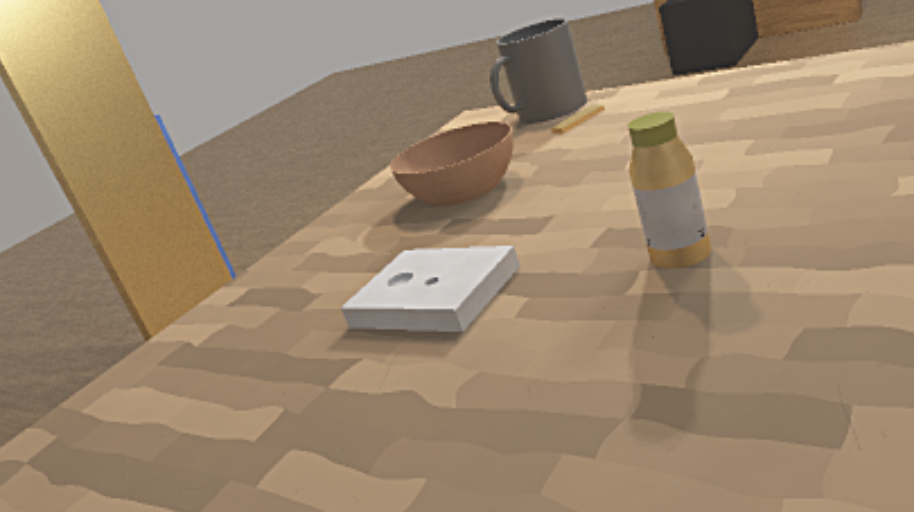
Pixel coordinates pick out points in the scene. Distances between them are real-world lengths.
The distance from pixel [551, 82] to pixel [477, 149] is 14.6 centimeters.
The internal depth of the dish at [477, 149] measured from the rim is 4.0 centimeters.
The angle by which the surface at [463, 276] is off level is 0°.
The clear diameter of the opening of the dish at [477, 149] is 12.9 centimeters.
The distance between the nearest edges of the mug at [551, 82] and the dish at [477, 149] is 9.3 centimeters.
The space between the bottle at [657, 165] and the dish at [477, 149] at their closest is 23.1 centimeters.
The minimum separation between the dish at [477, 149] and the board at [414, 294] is 11.0 centimeters.
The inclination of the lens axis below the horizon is 23°.
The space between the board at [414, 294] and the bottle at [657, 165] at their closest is 10.4 centimeters.
